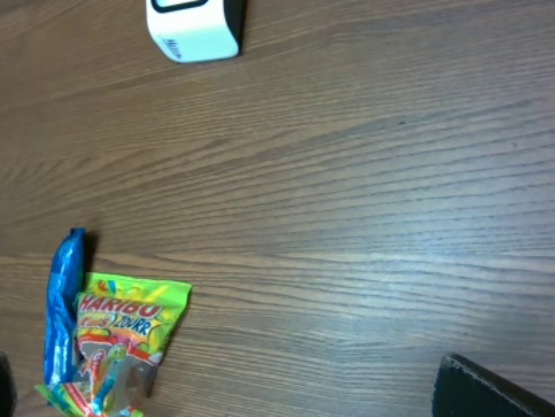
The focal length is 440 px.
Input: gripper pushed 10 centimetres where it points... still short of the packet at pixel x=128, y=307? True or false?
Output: True
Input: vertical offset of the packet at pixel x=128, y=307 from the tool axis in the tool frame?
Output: 19.2 centimetres down
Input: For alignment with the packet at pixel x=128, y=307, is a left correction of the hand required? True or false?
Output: True
